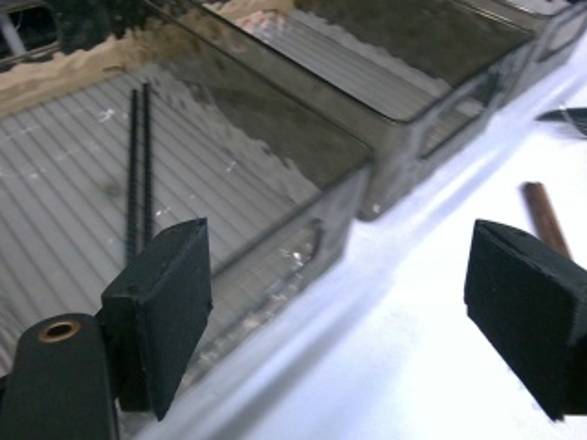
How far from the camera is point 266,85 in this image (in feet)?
0.67

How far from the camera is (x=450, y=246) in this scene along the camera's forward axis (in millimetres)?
238

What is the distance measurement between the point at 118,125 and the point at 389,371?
23.9cm

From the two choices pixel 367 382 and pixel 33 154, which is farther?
pixel 33 154

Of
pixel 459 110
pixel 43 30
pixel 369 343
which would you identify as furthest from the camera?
pixel 43 30

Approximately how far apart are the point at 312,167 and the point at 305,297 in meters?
0.07

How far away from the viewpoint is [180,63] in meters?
0.26

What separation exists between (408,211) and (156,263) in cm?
20.2

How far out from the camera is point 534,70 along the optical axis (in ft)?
1.06

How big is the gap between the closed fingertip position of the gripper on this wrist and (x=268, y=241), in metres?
0.04

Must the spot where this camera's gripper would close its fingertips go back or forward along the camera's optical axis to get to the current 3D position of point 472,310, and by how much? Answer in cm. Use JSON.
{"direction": "back", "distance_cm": 1.7}

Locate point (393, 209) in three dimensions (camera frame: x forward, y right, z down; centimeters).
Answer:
(25.3, 6.4, -0.6)

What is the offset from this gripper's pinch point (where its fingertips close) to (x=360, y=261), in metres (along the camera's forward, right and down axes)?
(0.115, 0.026, 0.016)

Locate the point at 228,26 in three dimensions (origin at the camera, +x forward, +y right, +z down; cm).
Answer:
(23.4, -3.8, -11.3)

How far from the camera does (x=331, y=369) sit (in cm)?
19.0

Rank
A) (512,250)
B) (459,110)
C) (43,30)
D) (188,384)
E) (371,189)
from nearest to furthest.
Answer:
1. (512,250)
2. (188,384)
3. (371,189)
4. (459,110)
5. (43,30)

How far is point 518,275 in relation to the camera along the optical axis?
0.08 meters

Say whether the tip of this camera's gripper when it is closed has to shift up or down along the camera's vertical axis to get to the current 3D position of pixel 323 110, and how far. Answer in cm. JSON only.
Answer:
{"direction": "up", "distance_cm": 6.5}

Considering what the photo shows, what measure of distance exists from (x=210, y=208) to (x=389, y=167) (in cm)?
10.9

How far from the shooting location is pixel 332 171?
0.20 meters

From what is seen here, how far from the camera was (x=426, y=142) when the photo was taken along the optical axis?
221mm

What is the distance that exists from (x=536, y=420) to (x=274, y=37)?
35.6 centimetres

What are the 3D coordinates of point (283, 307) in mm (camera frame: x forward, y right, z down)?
(205, -5, 45)

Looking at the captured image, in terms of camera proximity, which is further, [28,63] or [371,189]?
[28,63]

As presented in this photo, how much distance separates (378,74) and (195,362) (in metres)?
0.28

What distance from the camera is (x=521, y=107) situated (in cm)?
33.1

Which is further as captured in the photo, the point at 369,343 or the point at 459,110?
the point at 459,110
